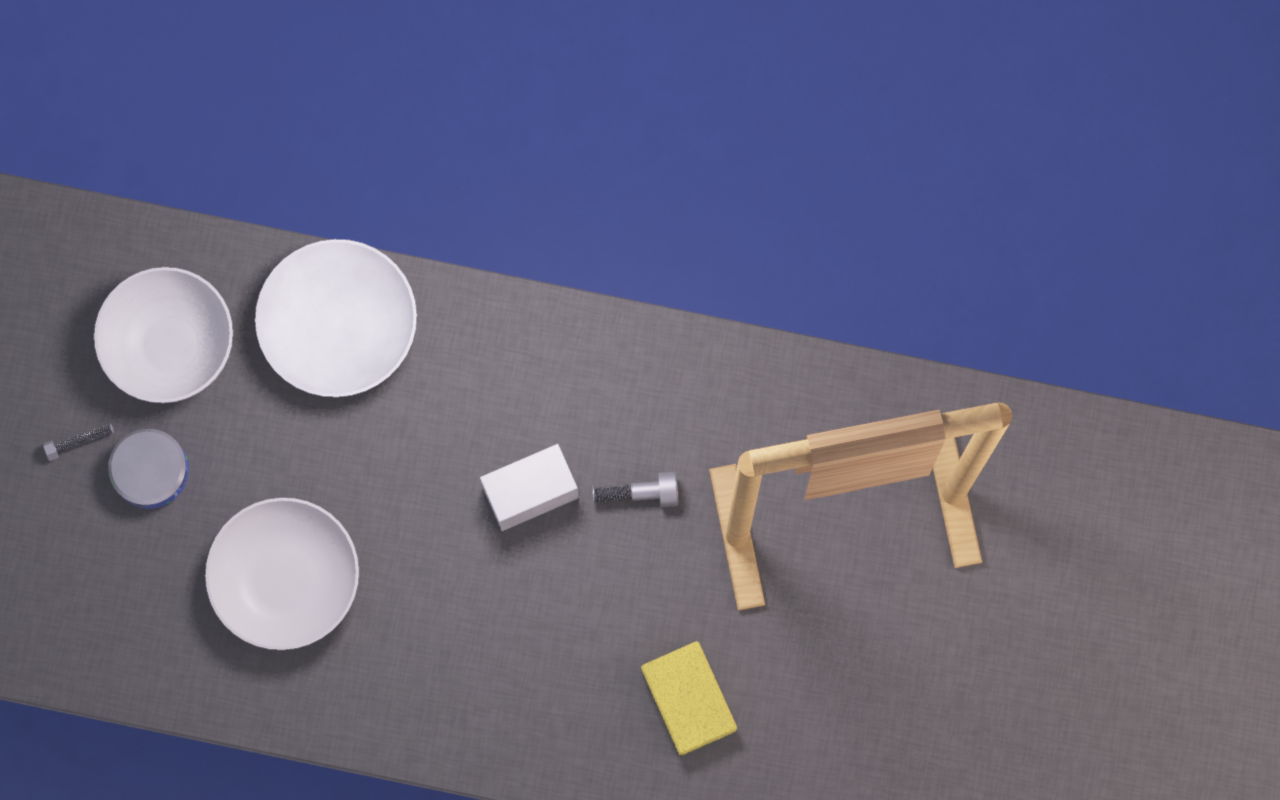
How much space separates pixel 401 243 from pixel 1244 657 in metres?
1.37

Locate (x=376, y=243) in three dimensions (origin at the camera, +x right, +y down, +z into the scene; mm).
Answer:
(-356, -212, 4296)

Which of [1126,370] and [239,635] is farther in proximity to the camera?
[1126,370]

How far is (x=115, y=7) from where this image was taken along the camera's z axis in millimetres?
4361

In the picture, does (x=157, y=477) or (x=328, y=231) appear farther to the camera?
(x=328, y=231)

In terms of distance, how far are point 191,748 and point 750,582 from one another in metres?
1.01

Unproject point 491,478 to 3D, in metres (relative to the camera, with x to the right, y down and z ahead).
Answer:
(-0.162, 0.086, 3.461)

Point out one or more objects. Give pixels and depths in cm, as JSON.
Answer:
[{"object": "bowl", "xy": [163, 335], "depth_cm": 355.6}]

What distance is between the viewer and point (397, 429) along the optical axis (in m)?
3.54

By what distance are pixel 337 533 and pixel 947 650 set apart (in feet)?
2.24

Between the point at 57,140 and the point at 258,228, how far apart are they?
84.0 centimetres

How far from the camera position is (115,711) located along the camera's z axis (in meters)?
3.48

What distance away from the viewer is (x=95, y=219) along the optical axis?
358.7cm

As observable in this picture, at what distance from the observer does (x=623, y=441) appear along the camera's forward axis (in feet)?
11.60

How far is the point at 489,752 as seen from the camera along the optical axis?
11.384 ft

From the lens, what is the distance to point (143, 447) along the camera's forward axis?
350.0 cm

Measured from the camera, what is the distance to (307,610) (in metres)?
3.50
